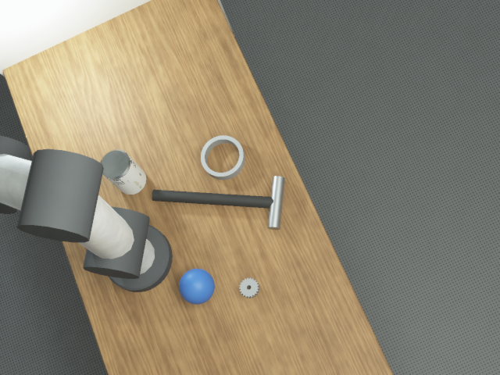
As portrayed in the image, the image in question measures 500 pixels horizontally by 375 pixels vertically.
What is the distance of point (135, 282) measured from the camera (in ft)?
5.464

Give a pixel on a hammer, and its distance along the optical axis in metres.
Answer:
(233, 200), 1.692 metres

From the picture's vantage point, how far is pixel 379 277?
2.315 m

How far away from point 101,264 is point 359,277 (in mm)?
1021

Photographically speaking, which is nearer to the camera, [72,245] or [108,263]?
[108,263]

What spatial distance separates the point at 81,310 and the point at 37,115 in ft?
2.598

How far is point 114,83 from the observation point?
184.7 centimetres

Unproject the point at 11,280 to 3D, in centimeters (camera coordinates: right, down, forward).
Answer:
(-74.4, 28.9, 250.2)

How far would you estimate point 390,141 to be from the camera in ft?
7.962

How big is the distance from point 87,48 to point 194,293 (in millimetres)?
664

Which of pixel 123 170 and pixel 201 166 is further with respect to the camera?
pixel 201 166

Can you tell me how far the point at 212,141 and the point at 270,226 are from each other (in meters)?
0.234

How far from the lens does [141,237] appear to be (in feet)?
5.087

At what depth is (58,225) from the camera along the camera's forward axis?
1.180 meters

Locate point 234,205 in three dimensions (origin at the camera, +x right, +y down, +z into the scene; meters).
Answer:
(-0.032, 0.039, 1.699)

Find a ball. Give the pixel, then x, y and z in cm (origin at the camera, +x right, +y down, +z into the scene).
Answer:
[197, 286], at (-10.5, 19.7, 160.4)

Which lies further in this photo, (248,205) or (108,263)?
(248,205)

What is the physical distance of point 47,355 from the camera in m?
2.413

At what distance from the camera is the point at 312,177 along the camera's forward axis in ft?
7.986
